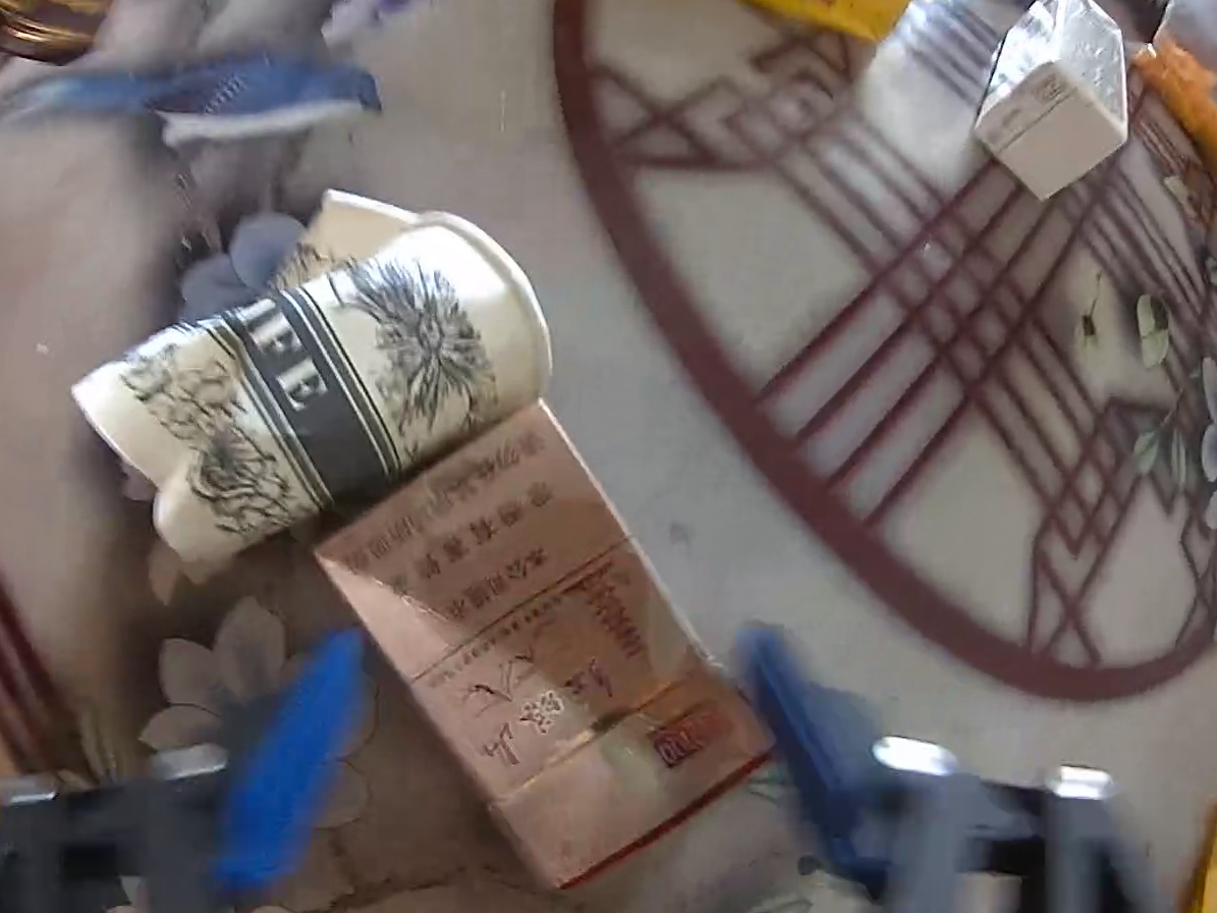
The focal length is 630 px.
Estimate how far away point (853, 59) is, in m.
0.17
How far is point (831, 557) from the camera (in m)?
0.14
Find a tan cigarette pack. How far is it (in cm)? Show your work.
Location: (496, 582)
Edge pixels: (435, 725), (655, 576)
Size in the image = √((655 - 435)² + (725 - 576)²) = 266 px
Actual size ≈ 4.9 cm
Depth = focal length × actual size / size in the image = 630 × 4.9 / 266 = 11.6 cm
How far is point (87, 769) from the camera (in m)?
0.13
